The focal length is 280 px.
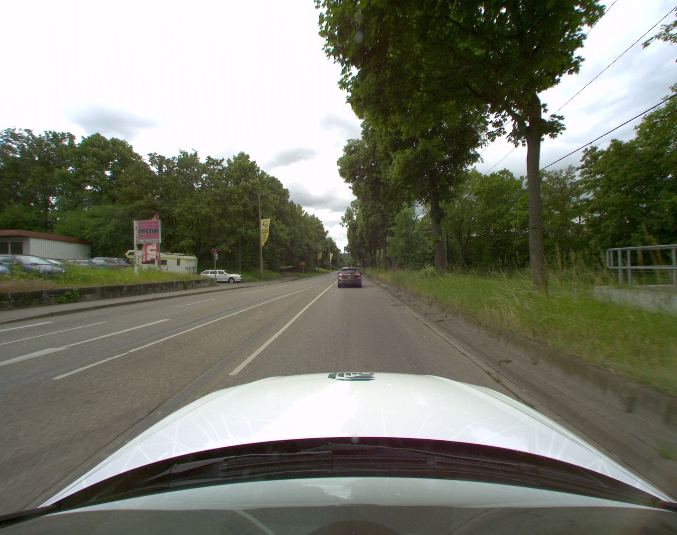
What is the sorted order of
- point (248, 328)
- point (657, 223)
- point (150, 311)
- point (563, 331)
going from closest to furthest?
1. point (563, 331)
2. point (248, 328)
3. point (150, 311)
4. point (657, 223)

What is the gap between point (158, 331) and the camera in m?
7.35

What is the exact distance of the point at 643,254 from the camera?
1741 centimetres

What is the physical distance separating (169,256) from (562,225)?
40.2 metres

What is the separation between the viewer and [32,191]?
3666 centimetres

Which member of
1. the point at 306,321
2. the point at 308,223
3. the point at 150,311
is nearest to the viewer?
the point at 306,321

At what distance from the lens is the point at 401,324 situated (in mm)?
7261

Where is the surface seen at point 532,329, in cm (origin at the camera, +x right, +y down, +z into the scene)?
(305, 96, 435)

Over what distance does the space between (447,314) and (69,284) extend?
1667 centimetres

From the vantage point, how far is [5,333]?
7.52 meters

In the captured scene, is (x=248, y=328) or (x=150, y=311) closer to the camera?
(x=248, y=328)

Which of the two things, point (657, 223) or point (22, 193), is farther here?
point (22, 193)

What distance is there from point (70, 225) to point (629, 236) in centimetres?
5164

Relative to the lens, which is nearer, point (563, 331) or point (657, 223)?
point (563, 331)

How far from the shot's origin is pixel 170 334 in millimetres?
6825

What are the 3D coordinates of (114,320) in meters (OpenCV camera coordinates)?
(-6.95, 1.62, 9.06)

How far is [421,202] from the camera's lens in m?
16.2

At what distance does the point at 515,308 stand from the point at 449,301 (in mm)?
2665

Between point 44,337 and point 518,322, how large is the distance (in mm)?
10103

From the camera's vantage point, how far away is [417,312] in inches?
352

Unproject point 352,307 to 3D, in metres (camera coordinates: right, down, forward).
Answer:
(0.54, 1.49, 10.63)

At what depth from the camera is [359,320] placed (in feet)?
26.8

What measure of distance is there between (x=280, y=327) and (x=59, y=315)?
345 inches
